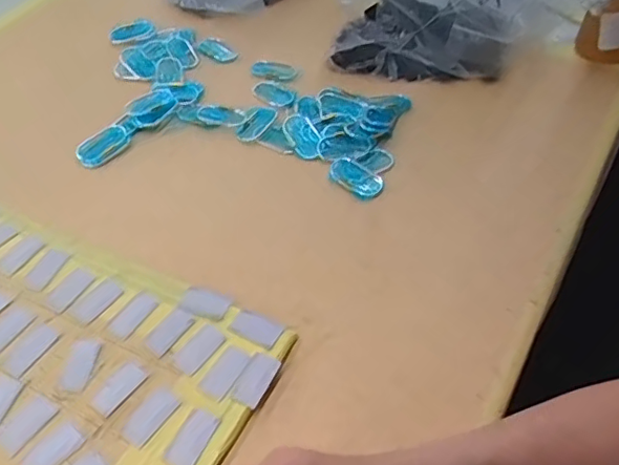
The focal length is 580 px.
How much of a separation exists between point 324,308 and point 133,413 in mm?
175

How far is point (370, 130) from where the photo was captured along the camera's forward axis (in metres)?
0.633

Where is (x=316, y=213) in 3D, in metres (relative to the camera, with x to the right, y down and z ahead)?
(0.007, -0.019, 0.581)

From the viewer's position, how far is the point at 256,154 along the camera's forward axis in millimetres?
629

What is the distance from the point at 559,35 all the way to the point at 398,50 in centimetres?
27.4

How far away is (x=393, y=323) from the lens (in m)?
0.486

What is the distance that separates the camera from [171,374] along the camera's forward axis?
1.491ft

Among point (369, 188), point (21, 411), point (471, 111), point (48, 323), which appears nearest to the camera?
point (21, 411)

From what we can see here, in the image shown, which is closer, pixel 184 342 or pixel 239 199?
pixel 184 342

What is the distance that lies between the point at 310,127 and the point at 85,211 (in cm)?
25.4

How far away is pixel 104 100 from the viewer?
71.3cm

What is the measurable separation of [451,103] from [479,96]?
1.63 inches

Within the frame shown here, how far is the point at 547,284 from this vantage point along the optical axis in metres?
0.495

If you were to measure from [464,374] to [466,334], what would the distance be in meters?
0.039

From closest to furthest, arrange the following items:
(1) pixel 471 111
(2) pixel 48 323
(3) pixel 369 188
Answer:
(2) pixel 48 323
(3) pixel 369 188
(1) pixel 471 111

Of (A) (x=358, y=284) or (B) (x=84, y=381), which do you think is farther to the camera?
(A) (x=358, y=284)

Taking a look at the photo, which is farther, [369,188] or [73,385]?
[369,188]

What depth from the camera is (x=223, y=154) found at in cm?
63.3

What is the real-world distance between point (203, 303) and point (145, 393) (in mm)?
86

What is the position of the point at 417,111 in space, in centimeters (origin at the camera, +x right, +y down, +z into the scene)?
(12.7, -14.3, 69.1)

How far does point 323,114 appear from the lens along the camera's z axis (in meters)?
0.663

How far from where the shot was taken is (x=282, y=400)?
44.3 centimetres

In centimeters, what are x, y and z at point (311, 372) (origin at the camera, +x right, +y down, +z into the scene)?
(0.1, 11.0, 45.8)
